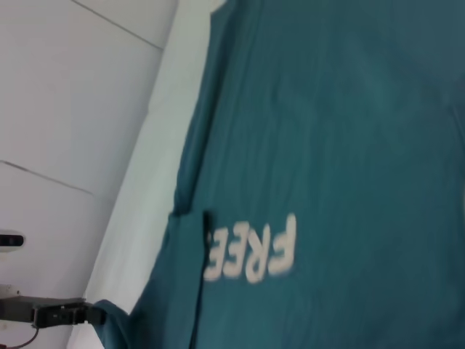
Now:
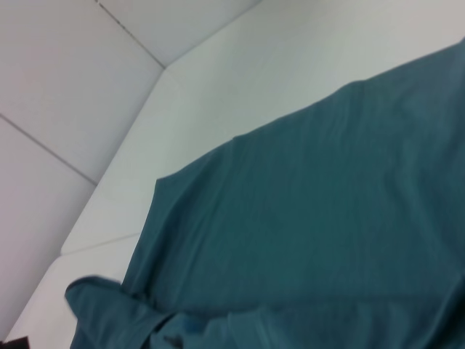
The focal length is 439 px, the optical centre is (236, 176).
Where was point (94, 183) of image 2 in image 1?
[162, 52]
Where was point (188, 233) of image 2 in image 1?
[242, 43]
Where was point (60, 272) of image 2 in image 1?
[151, 123]
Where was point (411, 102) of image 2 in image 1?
out of view
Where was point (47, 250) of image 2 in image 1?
[138, 114]
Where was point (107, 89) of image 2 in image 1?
out of view
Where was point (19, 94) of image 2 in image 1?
out of view
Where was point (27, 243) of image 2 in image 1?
[121, 110]
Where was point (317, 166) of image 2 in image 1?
out of view
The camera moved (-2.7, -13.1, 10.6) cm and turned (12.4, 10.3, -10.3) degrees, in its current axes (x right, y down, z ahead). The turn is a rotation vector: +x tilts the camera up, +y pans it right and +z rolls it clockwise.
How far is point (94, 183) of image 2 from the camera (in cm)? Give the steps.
Same point in image 1: (162, 52)
Lens distortion: small
Corrected for the turn = (162, 52) rotated by (-12.4, -10.3, 10.3) degrees = (98, 129)
Disparity in y = 129 − 183 = -54 px
Pixels from centre = 129 − 176 = -47 px
Depth = (focal length × move down − pixels from centre × move ahead) ÷ disparity = (439 × (-13.1) − (-47) × 10.6) ÷ (-54) = (-5750.9 − (-498.2)) ÷ (-54) = -5252.7 ÷ (-54) = 97.3 cm
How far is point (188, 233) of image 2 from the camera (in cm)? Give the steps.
Same point in image 1: (242, 43)
Lens distortion: small
Corrected for the turn = (242, 43) rotated by (-12.4, -10.3, 10.3) degrees = (179, 137)
Disparity in y = 137 − 233 = -96 px
Pixels from centre = 137 − 176 = -39 px
Depth = (focal length × move down − pixels from centre × move ahead) ÷ disparity = (439 × (-13.1) − (-39) × 10.6) ÷ (-96) = (-5750.9 − (-413.4)) ÷ (-96) = -5337.5 ÷ (-96) = 55.6 cm
